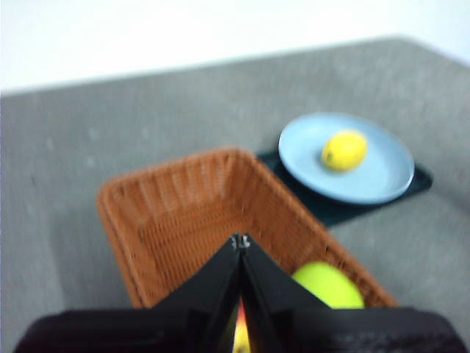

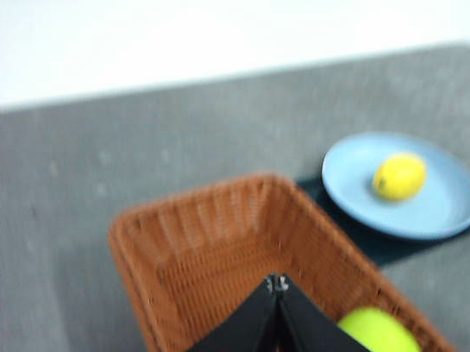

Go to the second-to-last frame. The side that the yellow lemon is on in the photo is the right.
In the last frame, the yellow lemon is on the right.
